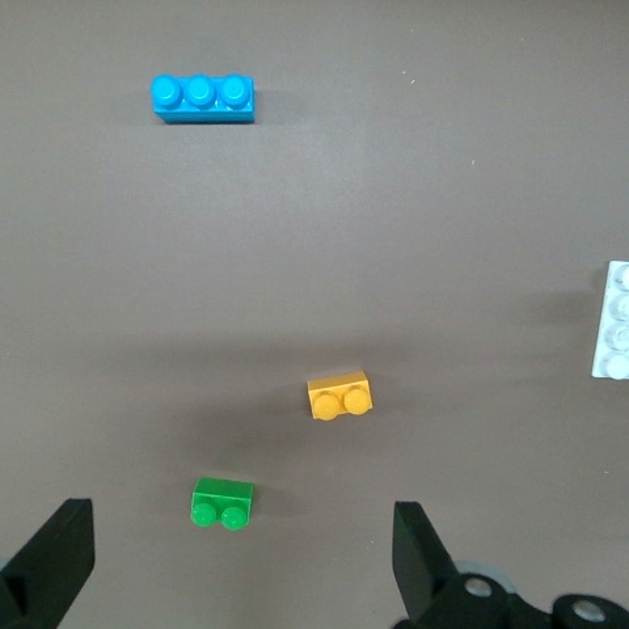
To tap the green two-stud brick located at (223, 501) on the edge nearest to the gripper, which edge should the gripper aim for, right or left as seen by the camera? Right.
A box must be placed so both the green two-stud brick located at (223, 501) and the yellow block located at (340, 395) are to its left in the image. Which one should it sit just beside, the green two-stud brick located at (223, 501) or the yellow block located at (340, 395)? The yellow block.
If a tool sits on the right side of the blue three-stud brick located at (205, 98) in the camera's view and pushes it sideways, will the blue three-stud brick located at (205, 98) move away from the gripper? Yes.
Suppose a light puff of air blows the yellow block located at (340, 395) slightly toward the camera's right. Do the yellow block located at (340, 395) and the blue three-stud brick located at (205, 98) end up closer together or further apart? Further apart.
